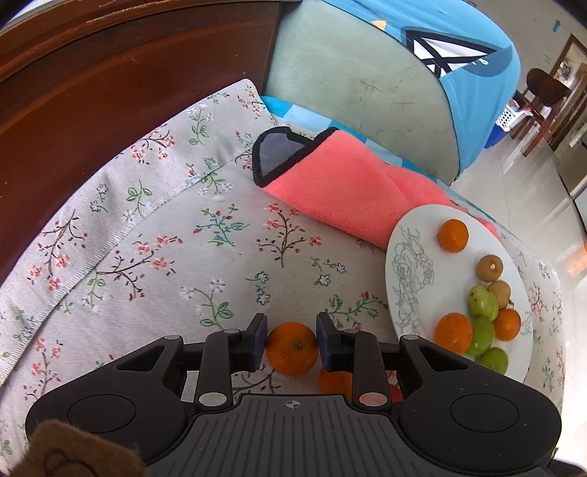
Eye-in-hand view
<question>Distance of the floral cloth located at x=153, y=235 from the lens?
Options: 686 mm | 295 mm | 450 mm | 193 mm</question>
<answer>193 mm</answer>
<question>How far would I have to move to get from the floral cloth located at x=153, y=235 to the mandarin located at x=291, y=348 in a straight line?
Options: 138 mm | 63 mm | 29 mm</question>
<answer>138 mm</answer>
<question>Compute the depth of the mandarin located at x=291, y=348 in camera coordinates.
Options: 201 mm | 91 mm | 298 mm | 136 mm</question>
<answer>136 mm</answer>
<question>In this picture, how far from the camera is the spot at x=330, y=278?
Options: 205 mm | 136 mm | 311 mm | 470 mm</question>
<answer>205 mm</answer>
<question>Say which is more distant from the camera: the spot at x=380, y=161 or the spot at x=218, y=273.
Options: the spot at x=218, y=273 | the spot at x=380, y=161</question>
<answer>the spot at x=380, y=161</answer>
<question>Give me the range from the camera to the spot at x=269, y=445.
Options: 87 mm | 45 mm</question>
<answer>45 mm</answer>
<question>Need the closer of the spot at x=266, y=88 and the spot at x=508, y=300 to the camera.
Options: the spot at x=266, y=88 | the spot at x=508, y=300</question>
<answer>the spot at x=508, y=300</answer>
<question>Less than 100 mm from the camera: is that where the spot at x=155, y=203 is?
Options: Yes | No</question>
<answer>No</answer>
